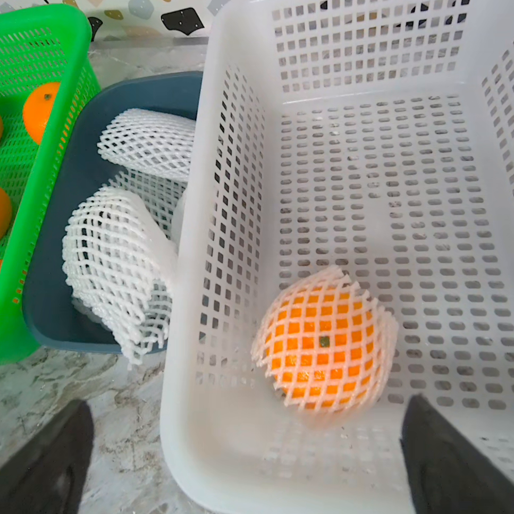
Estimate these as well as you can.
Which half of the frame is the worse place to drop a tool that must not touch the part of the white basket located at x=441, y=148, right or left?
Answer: right
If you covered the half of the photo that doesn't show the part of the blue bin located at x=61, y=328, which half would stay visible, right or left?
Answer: left
